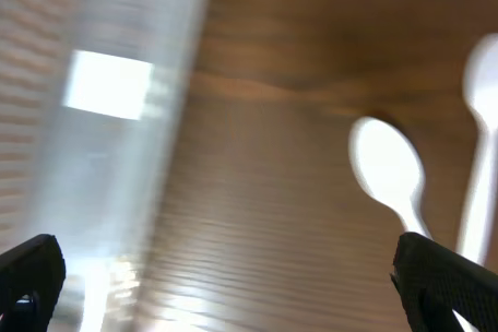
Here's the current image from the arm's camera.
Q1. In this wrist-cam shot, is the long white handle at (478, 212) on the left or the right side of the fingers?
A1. Going by the photo, right.

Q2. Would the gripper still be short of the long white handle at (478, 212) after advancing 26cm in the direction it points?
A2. no

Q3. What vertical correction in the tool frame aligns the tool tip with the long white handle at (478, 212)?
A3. The gripper should go 7.4cm down.

